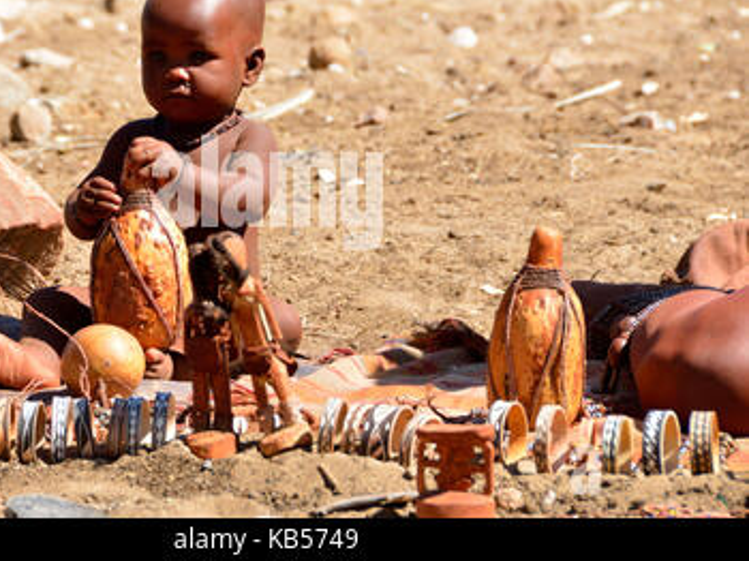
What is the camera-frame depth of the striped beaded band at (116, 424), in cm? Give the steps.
Edges: (117, 398), (115, 458)
True span across the line of sight ≈ 16.1 cm
Span in the image = √((117 - 115)² + (458 - 398)²) = 60 px
Focal length ≈ 2820 px
Depth = focal length × true span / span in the image = 2820 × 16.1 / 60 = 756.7 cm
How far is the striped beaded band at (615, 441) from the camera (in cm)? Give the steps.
Edges: (618, 415), (615, 474)
True span across the line of sight ≈ 15.0 cm
Span in the image = √((618 - 615)² + (474 - 415)²) = 59 px
Depth = focal length × true span / span in the image = 2820 × 15.0 / 59 = 716.9 cm
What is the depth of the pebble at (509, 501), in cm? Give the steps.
Edges: (495, 499), (524, 499)
True span across the line of sight ≈ 6.9 cm
Span in the image = 524 - 495 = 29 px
Depth = focal length × true span / span in the image = 2820 × 6.9 / 29 = 671.0 cm
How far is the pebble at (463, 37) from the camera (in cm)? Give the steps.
Edges: (447, 37), (478, 37)
True span across the line of sight ≈ 23.2 cm
Span in the image = 478 - 447 = 31 px
Depth = focal length × true span / span in the image = 2820 × 23.2 / 31 = 2110.5 cm
